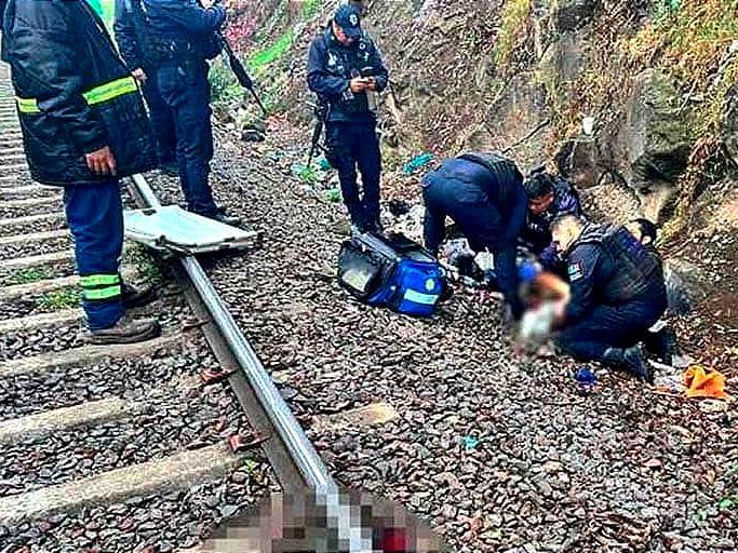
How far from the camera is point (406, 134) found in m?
8.51

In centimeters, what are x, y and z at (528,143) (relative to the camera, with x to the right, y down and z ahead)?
(143, -119, 689)

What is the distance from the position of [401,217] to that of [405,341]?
274 centimetres

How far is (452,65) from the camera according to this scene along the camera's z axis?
846 cm

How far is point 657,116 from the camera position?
542cm

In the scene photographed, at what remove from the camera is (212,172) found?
8182 mm

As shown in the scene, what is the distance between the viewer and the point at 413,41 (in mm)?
9234

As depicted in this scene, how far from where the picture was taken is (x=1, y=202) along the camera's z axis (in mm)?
6700

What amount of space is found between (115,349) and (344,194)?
2835 mm

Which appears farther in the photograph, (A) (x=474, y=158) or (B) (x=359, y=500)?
(A) (x=474, y=158)

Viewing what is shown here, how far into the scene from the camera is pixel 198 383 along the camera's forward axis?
3.84m

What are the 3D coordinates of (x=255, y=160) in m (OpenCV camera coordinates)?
(-1.33, -1.37, 9.00)

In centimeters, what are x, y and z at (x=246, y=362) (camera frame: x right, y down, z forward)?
(-60, 42, 378)

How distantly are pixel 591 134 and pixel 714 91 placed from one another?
116 centimetres

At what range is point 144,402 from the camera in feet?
12.1

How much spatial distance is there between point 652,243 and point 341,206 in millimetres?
3129

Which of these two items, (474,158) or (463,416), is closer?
(463,416)

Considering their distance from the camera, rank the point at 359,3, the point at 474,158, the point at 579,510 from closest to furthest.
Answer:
the point at 579,510 < the point at 474,158 < the point at 359,3

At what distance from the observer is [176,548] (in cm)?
283

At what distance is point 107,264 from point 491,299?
2.53 metres

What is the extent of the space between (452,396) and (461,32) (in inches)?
229

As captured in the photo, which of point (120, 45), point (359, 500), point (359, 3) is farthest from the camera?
point (359, 3)

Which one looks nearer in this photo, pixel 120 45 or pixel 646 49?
pixel 646 49
